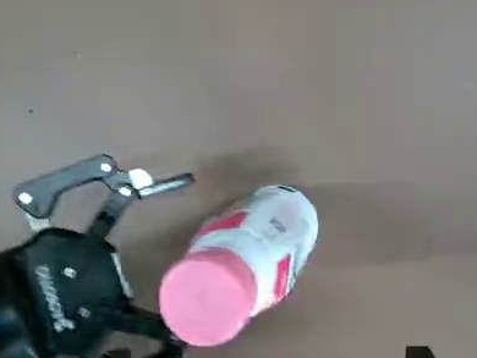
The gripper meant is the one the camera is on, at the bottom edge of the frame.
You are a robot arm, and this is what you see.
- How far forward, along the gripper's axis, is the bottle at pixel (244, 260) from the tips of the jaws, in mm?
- around 61 millimetres
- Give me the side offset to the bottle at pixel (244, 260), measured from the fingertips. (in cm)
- left: 1.7 centimetres
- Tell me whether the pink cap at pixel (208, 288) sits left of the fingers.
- yes
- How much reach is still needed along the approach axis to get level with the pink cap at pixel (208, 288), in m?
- around 0.045 metres
